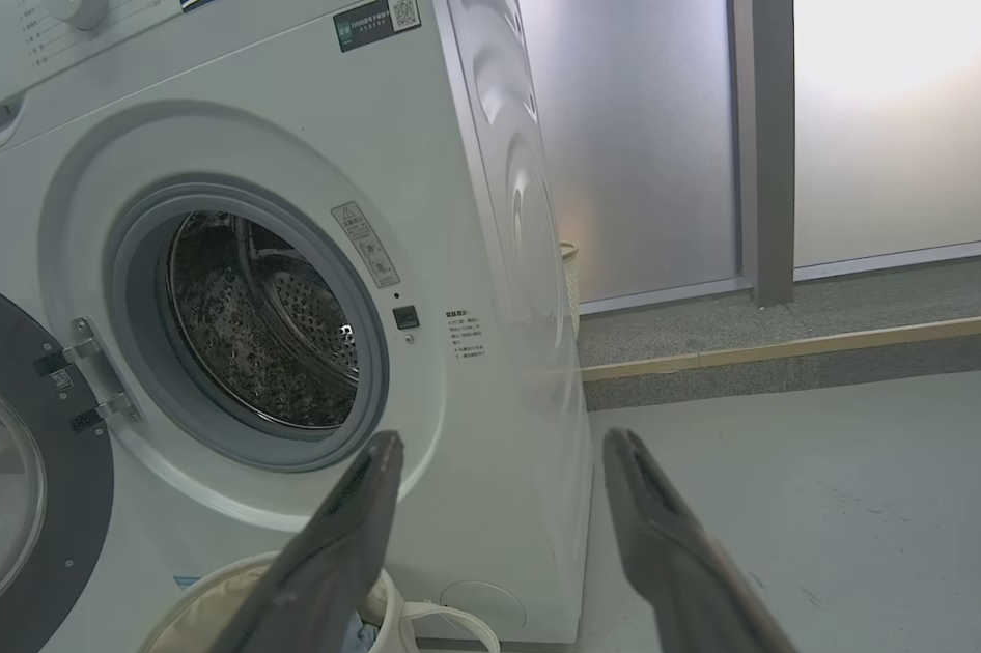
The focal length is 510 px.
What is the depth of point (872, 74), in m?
1.001
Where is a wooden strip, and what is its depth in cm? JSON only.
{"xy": [935, 333], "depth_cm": 91.5}
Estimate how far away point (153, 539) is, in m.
0.674
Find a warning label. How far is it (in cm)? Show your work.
Pixel: (345, 214)
Edge pixels: (342, 205), (392, 284)
Apparent size = √((392 − 342)² + (284 − 205)²) = 93 px
Actual size ≈ 7.8 cm
Distance from the camera = focal length × actual size / apparent size = 510 × 7.8 / 93 = 42.8 cm
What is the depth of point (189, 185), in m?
0.455
